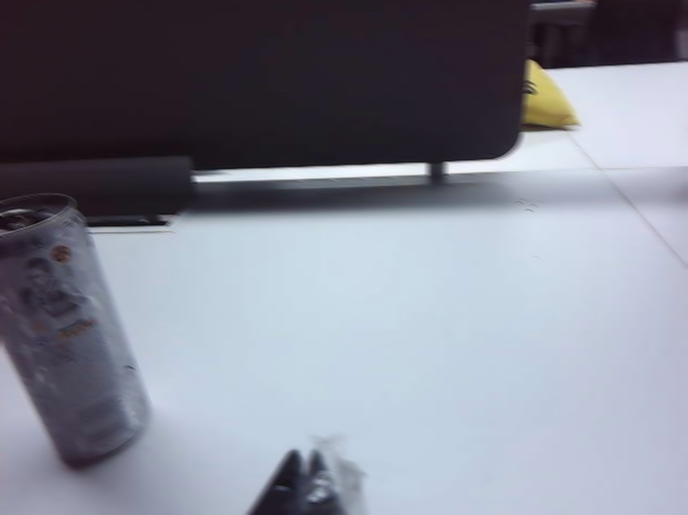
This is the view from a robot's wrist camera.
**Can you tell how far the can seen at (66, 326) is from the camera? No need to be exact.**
Approx. 25 centimetres.

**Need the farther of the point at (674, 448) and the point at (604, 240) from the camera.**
The point at (604, 240).

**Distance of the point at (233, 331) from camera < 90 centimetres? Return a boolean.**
True

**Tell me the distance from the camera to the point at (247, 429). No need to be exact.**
Approx. 30 centimetres.

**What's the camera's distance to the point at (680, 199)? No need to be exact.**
Approx. 54 centimetres.

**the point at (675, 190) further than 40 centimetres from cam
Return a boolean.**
True

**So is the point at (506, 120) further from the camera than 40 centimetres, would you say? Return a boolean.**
True

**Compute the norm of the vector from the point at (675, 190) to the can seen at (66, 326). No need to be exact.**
Approx. 61 centimetres.

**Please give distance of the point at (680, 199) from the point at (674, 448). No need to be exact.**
Approx. 37 centimetres.

